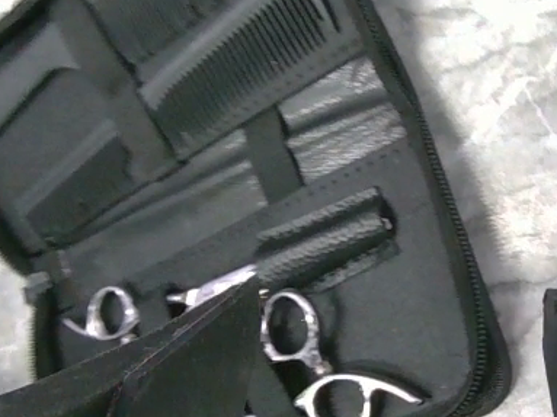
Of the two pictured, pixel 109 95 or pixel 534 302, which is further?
pixel 109 95

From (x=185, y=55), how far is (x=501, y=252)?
135 millimetres

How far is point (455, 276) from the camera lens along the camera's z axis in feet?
0.624

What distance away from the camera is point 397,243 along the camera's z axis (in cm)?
20.8

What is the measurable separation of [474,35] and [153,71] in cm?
12.4

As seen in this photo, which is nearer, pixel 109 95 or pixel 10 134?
pixel 109 95

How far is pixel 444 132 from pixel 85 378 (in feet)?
0.463

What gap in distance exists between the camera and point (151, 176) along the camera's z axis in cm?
27.1

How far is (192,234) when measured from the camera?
0.883ft

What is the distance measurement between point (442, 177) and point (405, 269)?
0.113 feet

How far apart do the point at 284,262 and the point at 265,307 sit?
1.8 centimetres

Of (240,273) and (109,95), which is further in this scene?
(109,95)

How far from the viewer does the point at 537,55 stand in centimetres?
18.2

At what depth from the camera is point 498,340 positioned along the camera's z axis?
18.5 cm

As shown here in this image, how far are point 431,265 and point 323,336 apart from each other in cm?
4.7

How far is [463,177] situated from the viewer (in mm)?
198

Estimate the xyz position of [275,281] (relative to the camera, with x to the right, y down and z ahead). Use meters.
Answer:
(0.000, 0.026, 0.233)

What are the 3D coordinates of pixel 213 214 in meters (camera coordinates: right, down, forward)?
(-0.024, 0.002, 0.262)

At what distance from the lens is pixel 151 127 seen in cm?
26.3

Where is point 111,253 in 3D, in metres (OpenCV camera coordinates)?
(-0.070, 0.020, 0.296)

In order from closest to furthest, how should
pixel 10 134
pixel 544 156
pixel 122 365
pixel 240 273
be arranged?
pixel 122 365 < pixel 544 156 < pixel 240 273 < pixel 10 134

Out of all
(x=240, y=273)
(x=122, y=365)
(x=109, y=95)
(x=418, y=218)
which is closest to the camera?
(x=122, y=365)

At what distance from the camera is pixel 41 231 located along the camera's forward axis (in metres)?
0.316
